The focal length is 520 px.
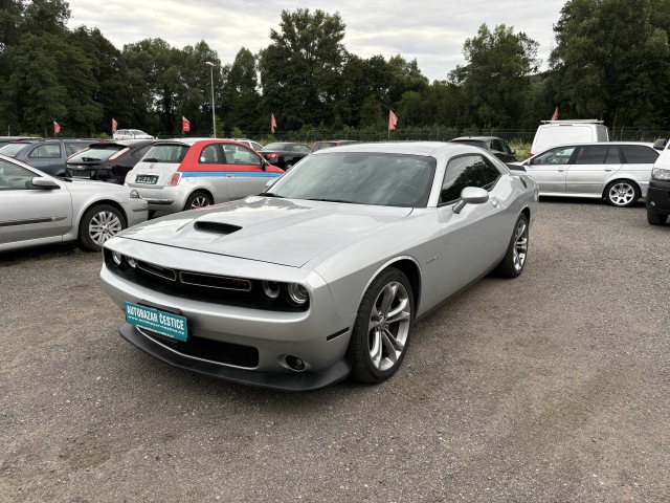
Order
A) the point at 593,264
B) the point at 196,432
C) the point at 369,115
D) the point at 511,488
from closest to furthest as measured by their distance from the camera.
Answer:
the point at 511,488 < the point at 196,432 < the point at 593,264 < the point at 369,115

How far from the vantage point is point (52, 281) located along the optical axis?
5.66m

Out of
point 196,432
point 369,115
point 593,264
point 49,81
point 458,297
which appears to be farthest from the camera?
point 369,115

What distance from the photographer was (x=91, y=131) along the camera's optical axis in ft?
211

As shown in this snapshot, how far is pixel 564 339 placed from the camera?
13.4 ft

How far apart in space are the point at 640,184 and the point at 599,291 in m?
7.28

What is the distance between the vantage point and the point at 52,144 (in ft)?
40.4

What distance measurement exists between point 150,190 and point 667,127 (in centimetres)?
5432

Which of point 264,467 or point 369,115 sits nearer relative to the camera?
point 264,467

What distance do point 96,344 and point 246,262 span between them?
6.27ft

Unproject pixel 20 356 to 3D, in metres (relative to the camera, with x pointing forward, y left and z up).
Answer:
(3.72, 2.27, -0.76)

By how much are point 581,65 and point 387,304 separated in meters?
56.3

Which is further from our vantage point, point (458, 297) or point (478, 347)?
point (458, 297)

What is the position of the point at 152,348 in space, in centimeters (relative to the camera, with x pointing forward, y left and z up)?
(320, 113, -60)

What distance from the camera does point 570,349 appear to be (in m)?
3.88

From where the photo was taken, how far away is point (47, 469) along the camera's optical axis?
247 cm

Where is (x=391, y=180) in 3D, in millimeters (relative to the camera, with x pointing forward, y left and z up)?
(4027, -437, 551)

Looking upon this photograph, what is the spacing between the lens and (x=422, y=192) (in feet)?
12.8

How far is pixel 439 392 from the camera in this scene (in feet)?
10.5

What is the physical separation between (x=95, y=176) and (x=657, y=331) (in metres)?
10.1

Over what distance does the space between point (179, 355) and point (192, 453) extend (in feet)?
2.13

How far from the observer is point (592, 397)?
10.3 ft

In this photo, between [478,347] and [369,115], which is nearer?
[478,347]
